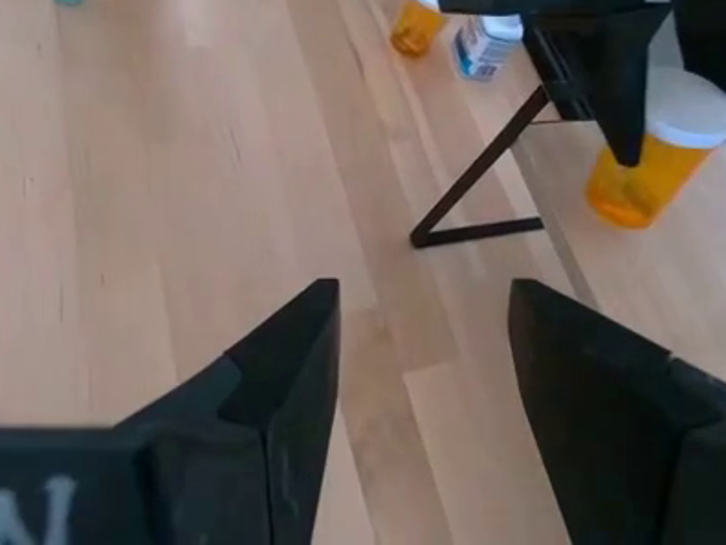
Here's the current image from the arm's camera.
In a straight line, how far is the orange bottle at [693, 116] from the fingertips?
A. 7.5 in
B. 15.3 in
A
